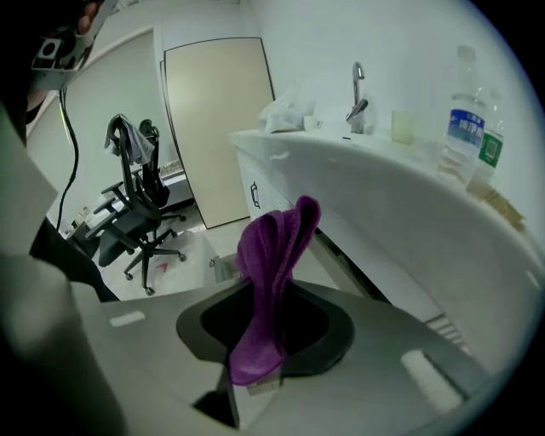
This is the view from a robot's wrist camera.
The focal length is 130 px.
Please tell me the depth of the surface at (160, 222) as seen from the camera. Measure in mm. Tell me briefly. That's 861 millimeters.
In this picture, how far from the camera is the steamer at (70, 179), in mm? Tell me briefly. I don't see the steamer anywhere in the frame.
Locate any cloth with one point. (275, 255)
